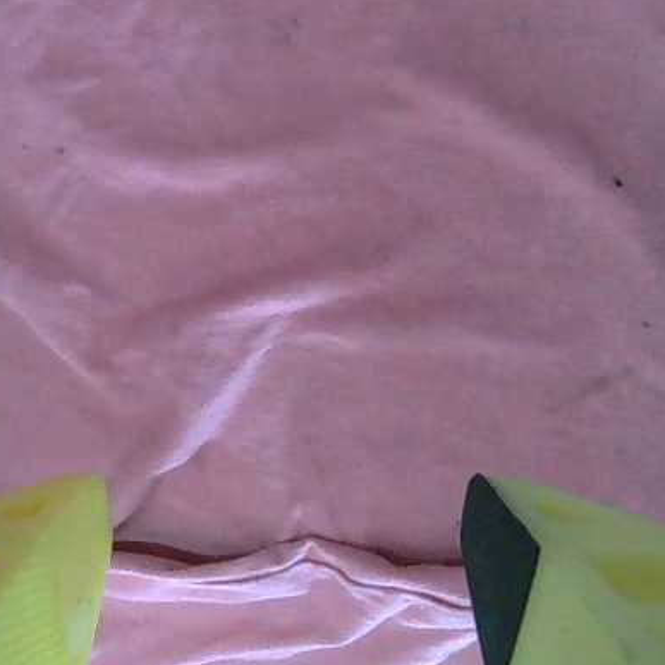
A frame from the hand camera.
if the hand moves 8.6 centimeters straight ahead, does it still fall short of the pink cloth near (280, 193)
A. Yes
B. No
A
